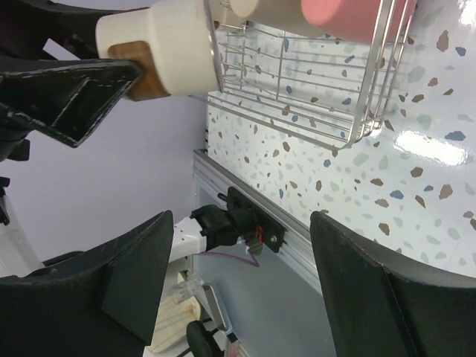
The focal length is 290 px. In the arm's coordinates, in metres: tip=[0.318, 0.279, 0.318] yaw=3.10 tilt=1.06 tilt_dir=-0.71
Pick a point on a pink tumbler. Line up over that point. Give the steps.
Pink tumbler: at (349, 20)
Going straight down, the gripper lands at: (469, 149)
Error right in the picture ≈ -0.083 m
Error up in the picture ≈ 0.126 m
Picture right, in the arm's axes = (cos(yaw), sin(yaw)) = (cos(3.10), sin(3.10)) = (-0.999, 0.042)
Picture up, in the arm's axes = (-sin(yaw), cos(yaw)) = (-0.042, -0.999)
Move = error right × picture right + error up × picture up = -0.083 × (-0.999, 0.042) + 0.126 × (-0.042, -0.999) = (0.078, -0.129) m
Goal = tip + move = (0.318, 0.279) + (0.078, -0.129) = (0.396, 0.150) m
Length of the move = √(0.078² + (-0.129)²) = 0.151 m
Lined up before moving (within 0.02 m)? 0.151 ≥ 0.02, so no
